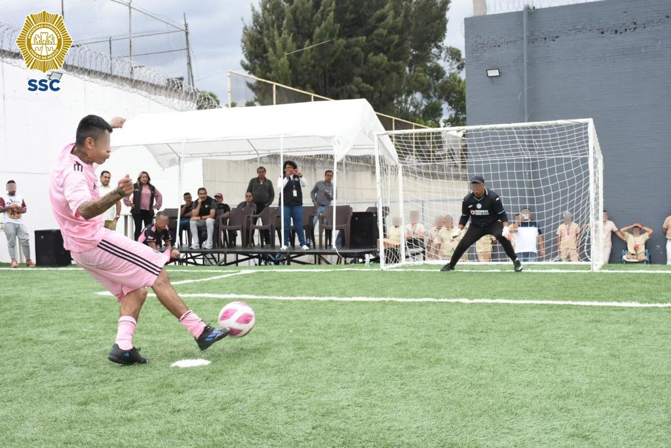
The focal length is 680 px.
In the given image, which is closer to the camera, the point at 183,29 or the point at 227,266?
the point at 227,266

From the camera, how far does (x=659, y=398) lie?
355cm

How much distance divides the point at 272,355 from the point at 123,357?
3.34 feet

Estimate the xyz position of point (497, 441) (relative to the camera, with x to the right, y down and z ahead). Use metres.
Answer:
(0.71, 0.95, 2.99)

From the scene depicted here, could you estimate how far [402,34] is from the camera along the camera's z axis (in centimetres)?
3925

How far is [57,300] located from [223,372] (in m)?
4.63

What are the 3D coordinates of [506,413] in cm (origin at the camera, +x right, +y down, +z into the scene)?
(84, 94, 337)

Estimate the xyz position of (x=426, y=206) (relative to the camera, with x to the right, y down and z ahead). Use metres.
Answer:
(2.21, -0.43, 16.62)

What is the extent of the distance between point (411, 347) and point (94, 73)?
1553cm

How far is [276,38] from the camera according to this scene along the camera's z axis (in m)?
35.3

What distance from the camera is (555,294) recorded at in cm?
773

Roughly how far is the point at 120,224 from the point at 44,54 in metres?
4.70

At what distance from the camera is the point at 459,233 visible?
35.8ft

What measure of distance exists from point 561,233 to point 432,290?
707 centimetres

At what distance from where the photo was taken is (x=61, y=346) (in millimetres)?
5453

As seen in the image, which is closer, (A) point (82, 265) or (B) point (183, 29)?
(A) point (82, 265)

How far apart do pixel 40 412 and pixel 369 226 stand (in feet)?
34.8

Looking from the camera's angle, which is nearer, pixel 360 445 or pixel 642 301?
pixel 360 445

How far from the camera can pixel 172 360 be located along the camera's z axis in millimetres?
4816

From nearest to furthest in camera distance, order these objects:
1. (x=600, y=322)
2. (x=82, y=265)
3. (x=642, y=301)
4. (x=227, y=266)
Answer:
(x=82, y=265) < (x=600, y=322) < (x=642, y=301) < (x=227, y=266)

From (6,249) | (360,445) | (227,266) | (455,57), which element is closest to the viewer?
(360,445)

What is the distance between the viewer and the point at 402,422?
3268 millimetres

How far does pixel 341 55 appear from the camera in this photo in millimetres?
36062
